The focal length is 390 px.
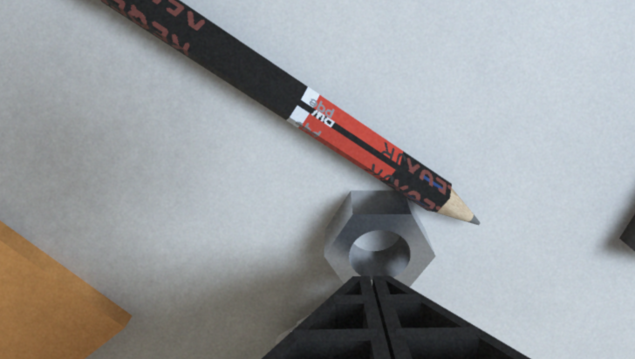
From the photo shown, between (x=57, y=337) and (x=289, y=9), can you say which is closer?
(x=289, y=9)

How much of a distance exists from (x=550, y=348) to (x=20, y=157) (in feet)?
0.582

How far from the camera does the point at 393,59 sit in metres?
0.094

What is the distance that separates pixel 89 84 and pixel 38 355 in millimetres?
99

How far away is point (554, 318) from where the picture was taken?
126 mm

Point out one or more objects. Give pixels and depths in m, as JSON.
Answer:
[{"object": "nut", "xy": [373, 216], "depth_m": 0.097}, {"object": "tile", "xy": [22, 309], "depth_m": 0.126}, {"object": "pencil", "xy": [269, 85], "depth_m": 0.088}]

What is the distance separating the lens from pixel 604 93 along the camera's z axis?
9.5 cm

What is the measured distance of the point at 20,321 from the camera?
12.9 centimetres

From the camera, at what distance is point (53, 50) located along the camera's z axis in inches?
3.80

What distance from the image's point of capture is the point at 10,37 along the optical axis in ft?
0.314

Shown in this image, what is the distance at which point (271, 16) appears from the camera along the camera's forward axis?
0.091 m

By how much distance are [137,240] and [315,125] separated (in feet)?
0.224

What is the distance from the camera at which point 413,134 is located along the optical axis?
0.333ft

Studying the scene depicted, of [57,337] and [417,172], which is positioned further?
[57,337]

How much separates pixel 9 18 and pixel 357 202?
9.5cm

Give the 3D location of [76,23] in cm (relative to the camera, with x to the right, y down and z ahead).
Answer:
(-5.7, -3.7, 9.4)

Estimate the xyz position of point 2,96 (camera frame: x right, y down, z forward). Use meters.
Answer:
(-0.081, -0.021, 0.102)
